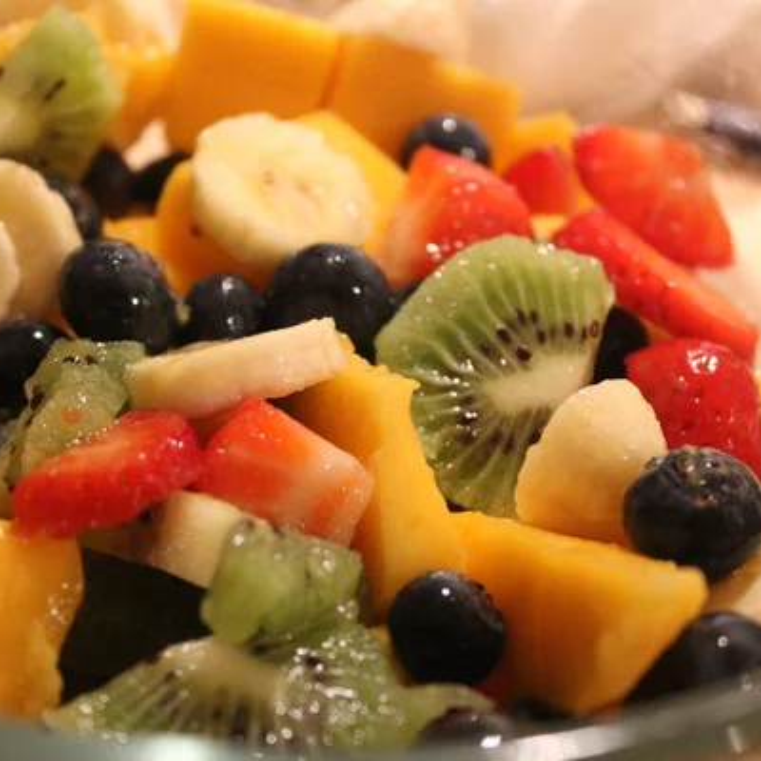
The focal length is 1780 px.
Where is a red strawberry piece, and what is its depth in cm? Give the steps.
Pixel: (659, 284)
Edges: (567, 223), (754, 351)
Span in pixels = sqrt((754 - 567)**2 + (351 - 223)**2) = 227 px
Physical span ~ 3.6 cm
Depth = focal length * physical span / span in pixels = 1780 * 3.6 / 227 = 28.2 cm
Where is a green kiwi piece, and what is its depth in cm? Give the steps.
Pixel: (495, 358)
Edges: (444, 495), (541, 246)
Span in pixels = sqrt((541 - 444)**2 + (495 - 246)**2) = 267 px
Physical span ~ 4.0 cm
Depth = focal length * physical span / span in pixels = 1780 * 4.0 / 267 = 26.7 cm
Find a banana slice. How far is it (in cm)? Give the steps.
Pixel: (238, 370)
Edges: (130, 392), (343, 347)
Span in pixels = sqrt((343 - 130)**2 + (392 - 347)**2) = 218 px
Physical span ~ 2.8 cm
Depth = focal length * physical span / span in pixels = 1780 * 2.8 / 218 = 22.9 cm
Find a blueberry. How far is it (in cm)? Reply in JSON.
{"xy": [712, 657], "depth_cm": 20.6}
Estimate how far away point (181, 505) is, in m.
0.217
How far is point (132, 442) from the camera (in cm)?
22.0
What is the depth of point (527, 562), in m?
0.218
